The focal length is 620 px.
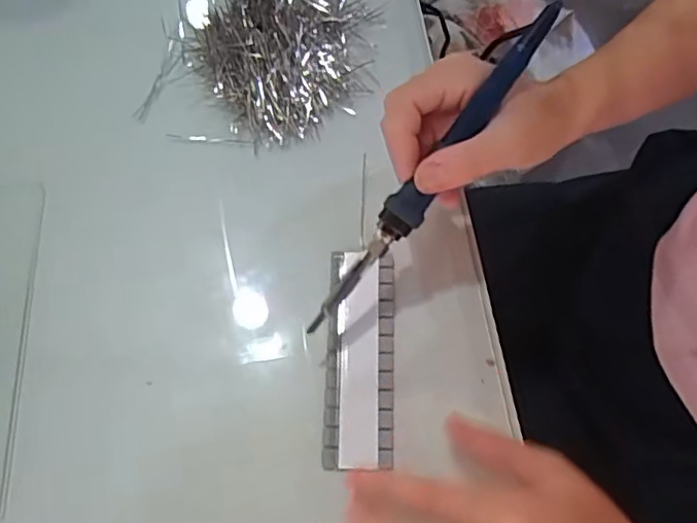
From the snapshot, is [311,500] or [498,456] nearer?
[498,456]

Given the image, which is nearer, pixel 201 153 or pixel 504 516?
pixel 504 516

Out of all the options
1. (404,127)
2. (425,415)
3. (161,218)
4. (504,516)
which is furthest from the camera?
(161,218)

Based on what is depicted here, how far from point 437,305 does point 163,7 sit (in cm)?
32.1

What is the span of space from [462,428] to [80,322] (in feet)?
0.768

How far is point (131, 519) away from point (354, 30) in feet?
1.183

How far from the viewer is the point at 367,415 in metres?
0.363

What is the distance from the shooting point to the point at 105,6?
0.483 m

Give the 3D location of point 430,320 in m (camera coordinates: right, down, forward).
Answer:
(0.050, 0.035, 0.384)

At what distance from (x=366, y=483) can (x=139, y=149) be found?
26.4 centimetres

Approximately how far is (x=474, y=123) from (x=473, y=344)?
13.2cm

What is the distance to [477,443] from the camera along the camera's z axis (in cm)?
33.0

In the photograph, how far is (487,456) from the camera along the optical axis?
32.5cm

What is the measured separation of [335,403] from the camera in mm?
366

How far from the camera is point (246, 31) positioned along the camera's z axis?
0.446 meters

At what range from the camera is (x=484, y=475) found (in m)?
0.317

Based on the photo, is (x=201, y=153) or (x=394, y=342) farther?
(x=201, y=153)

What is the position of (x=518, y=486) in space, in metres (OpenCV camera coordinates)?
(0.081, 0.107, 0.312)

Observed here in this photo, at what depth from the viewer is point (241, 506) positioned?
1.264ft

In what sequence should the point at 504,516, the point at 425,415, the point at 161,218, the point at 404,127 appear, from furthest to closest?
1. the point at 161,218
2. the point at 425,415
3. the point at 404,127
4. the point at 504,516

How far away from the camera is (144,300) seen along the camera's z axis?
1.305 ft

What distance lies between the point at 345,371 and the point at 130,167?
202mm

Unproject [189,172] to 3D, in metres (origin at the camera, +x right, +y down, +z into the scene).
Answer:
(-0.110, -0.062, 0.422)
